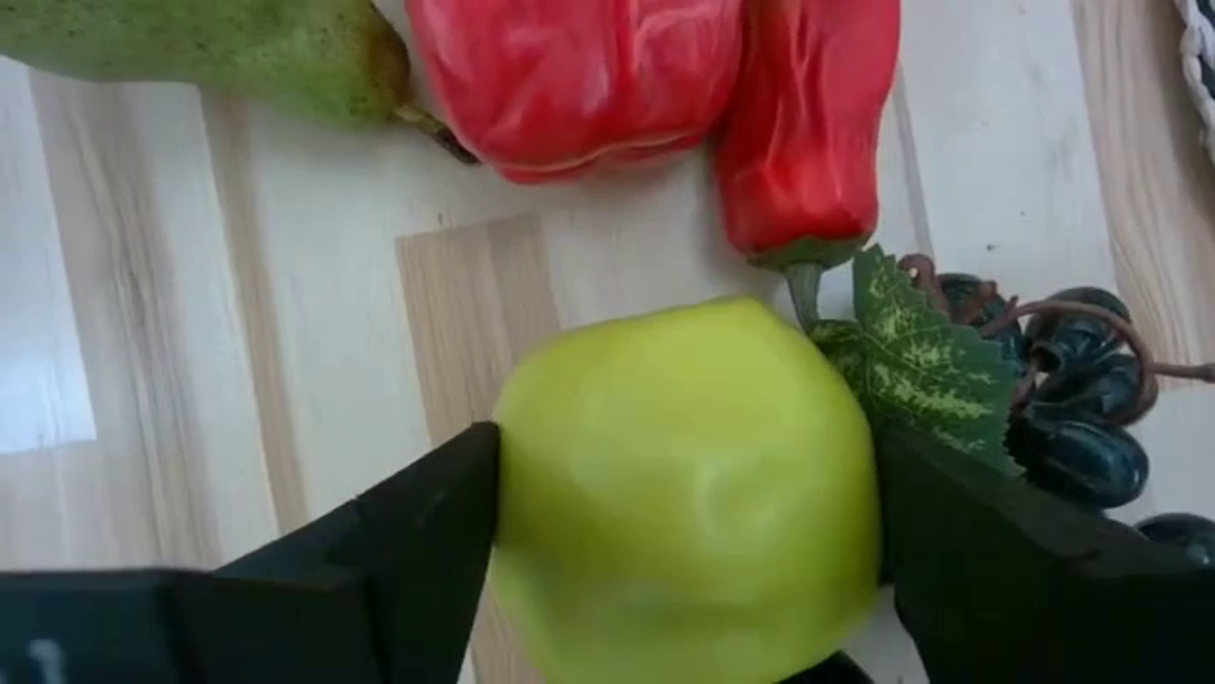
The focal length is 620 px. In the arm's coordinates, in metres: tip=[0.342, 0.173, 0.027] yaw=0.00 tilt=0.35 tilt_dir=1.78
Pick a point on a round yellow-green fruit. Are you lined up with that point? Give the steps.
Round yellow-green fruit: pixel (688, 498)
Where the gripper would land: (671, 449)
Error right in the picture ≈ 0.001 m
Error up in the picture ≈ -0.001 m
Picture right, in the arm's axes = (cos(yaw), sin(yaw)) = (cos(0.00), sin(0.00)) = (1.000, 0.000)
Picture up, in the arm's axes = (-sin(yaw), cos(yaw)) = (0.000, 1.000)
Move = error right · picture right + error up · picture up = 0.001 · (1.000, 0.000) + (-0.001) · (0.000, 1.000) = (0.001, -0.001) m
New position = tip + move = (0.342, 0.173) + (0.001, -0.001) = (0.343, 0.172) m
Length of the move = √(0.001² + (-0.001)²) = 0.001 m
Lined up (within 0.02 m)? 0.001 < 0.02, so yes
